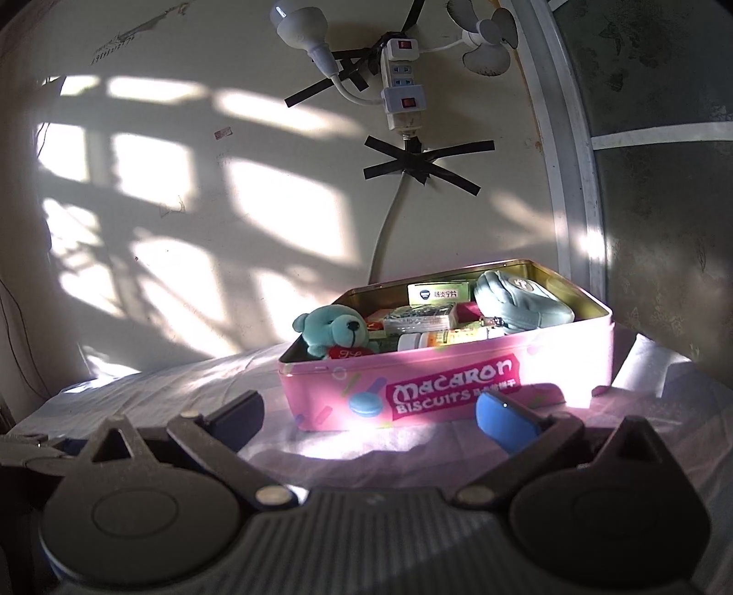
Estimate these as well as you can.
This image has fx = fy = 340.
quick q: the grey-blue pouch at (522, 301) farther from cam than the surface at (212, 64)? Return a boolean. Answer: False
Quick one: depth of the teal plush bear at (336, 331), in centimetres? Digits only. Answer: 33.5
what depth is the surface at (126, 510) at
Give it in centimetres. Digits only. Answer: 4.1
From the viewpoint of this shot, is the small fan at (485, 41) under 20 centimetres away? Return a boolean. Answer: False
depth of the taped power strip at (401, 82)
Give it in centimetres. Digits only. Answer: 44.5
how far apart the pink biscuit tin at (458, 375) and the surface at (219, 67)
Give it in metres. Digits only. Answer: 0.624
